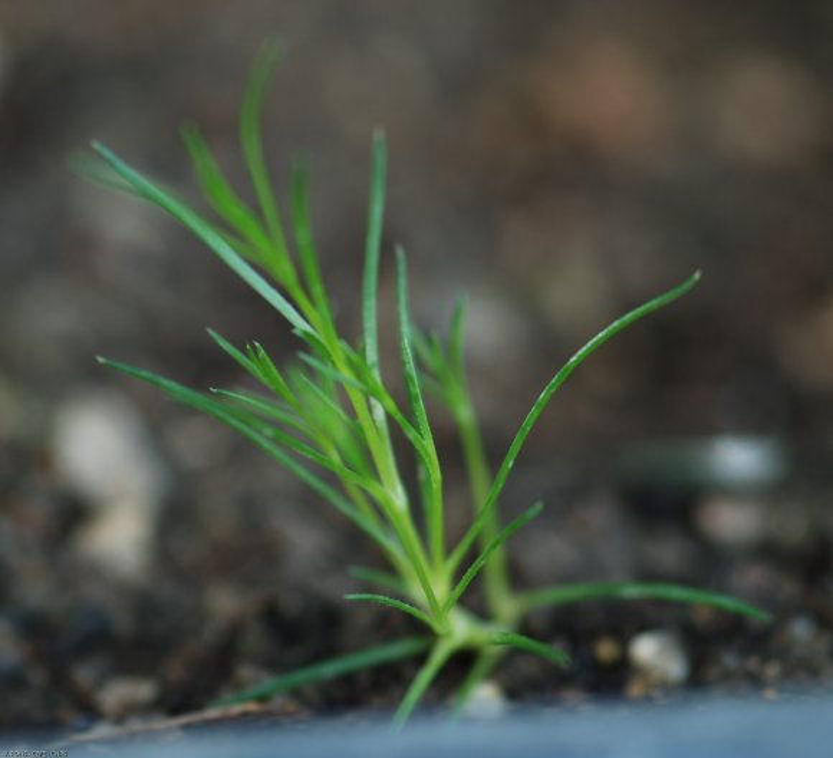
Q: How far does the light green shoot @ (361,424) lie from the point of view of this shot?
a) 116 millimetres b) 220 millimetres c) 61 millimetres d) 416 millimetres
A: a) 116 millimetres
Q: Let me know the depth of the plant stem @ (480,496).
a) 525 millimetres b) 73 millimetres c) 271 millimetres d) 140 millimetres
A: d) 140 millimetres
Q: Is it the narrow leaf @ (552,392) or the small pebble @ (111,480) that's closer to the camera?
a) the small pebble b) the narrow leaf
A: b) the narrow leaf
Q: What's the range from the camera to the point at (757,516)?
a) 40 millimetres b) 140 millimetres c) 21 millimetres d) 75 millimetres
A: b) 140 millimetres
